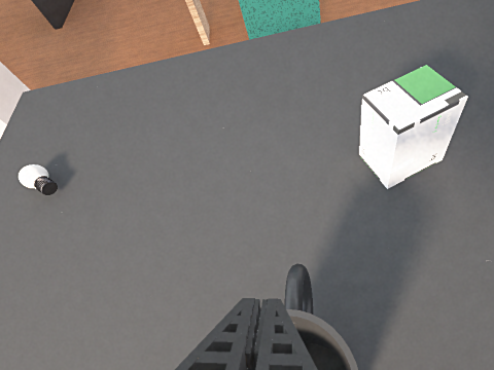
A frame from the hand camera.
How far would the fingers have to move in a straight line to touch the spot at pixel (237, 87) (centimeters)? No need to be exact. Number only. 36
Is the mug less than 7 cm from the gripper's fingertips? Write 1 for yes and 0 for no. 0
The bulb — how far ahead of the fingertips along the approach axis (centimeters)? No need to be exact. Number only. 23
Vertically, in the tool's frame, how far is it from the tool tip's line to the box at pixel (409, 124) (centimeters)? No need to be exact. 2 up
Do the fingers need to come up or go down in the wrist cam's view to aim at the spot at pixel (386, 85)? up
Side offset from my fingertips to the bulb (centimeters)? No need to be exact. 28 left
